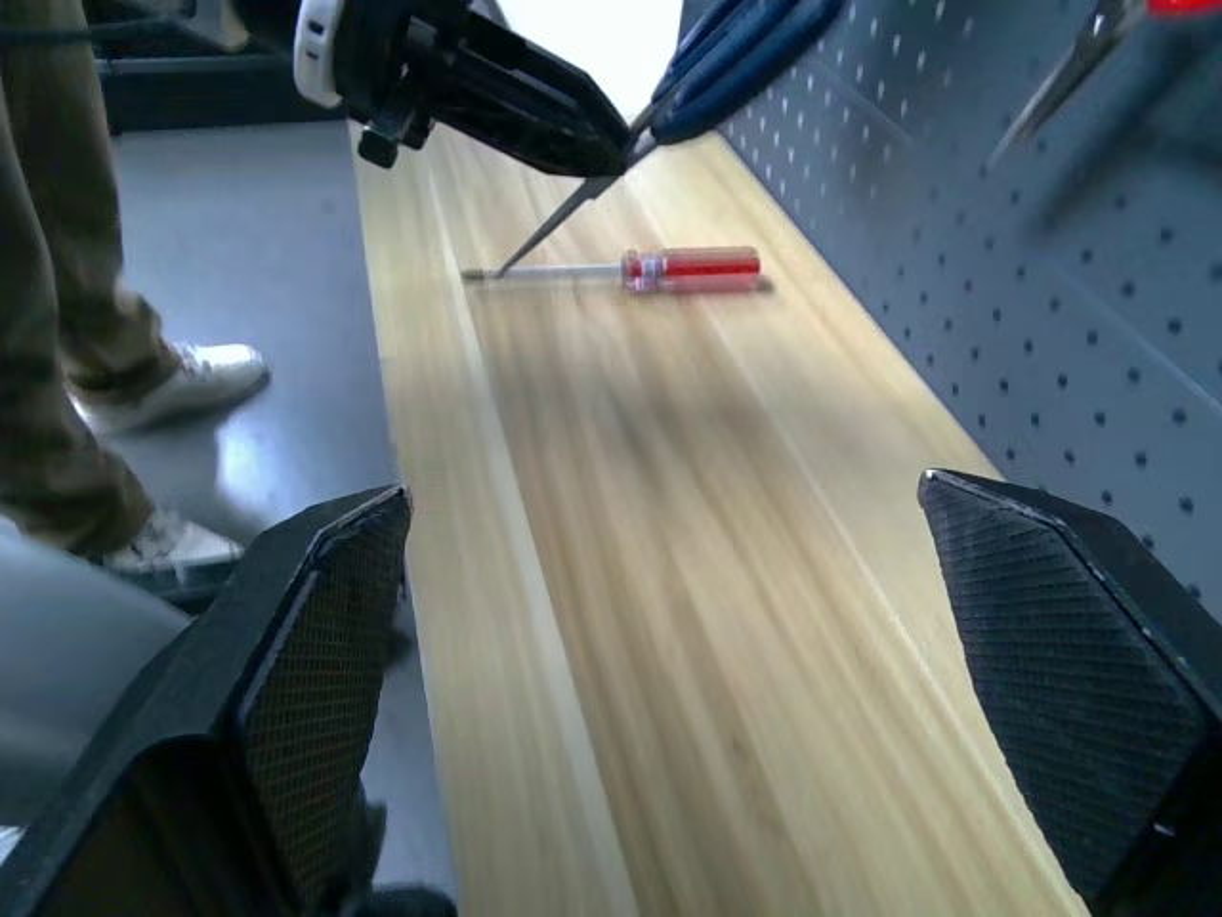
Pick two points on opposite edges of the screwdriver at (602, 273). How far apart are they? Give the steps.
Physical size ≈ 18.3 cm
Opposite edges: (462, 277), (760, 269)
Apparent size = √((760 - 462)² + (277 - 269)²) = 298 px
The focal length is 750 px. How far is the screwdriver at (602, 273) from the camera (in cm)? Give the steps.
Depth = focal length × physical size / apparent size = 750 × 18.3 / 298 = 46.1 cm
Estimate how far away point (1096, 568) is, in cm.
7.0
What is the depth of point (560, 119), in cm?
26.5
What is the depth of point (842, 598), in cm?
31.6
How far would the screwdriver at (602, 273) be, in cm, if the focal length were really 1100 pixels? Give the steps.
Depth = focal length × physical size / apparent size = 1100 × 18.3 / 298 = 67.6 cm
